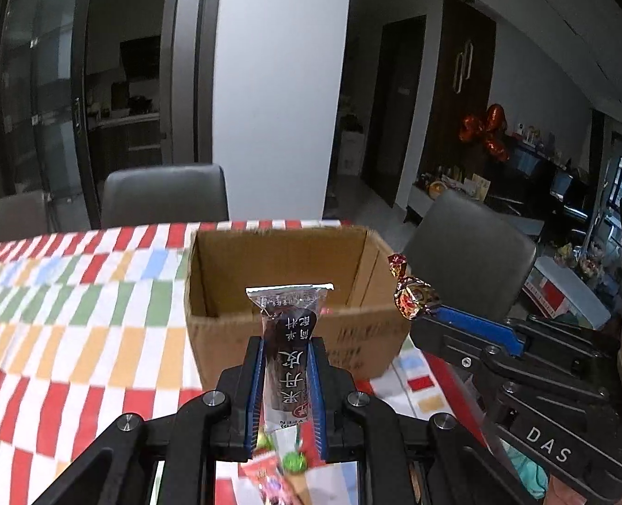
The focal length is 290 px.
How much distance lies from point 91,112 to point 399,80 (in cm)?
363.9

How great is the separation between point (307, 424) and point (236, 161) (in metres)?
1.261

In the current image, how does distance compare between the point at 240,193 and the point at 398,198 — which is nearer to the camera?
the point at 240,193

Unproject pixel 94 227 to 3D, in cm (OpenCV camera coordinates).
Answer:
(-128.9, -17.9, 134.8)

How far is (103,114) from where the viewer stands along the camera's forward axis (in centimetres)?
258.2

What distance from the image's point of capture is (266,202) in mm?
1468

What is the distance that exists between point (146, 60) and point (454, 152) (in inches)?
138.04

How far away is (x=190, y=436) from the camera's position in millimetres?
57

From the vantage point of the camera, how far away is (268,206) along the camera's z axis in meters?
1.486

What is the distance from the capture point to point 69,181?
46.63 inches

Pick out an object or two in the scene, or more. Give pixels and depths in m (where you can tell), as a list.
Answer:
- clear wrapper (289, 352)
- striped tablecloth (57, 329): 0.312 m
- open cardboard box (227, 344): 0.229 m
- long red packet (283, 504): 0.192 m
- candy (411, 292): 0.148 m

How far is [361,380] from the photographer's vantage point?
0.339 metres

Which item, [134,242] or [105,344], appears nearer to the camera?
[105,344]

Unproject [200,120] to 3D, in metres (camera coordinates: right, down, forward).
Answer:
(-0.497, -0.626, 1.149)

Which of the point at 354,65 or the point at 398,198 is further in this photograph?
the point at 354,65

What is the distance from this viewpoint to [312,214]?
157.6cm

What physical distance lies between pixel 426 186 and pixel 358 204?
77.1 cm

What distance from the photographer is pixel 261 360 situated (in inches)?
3.94
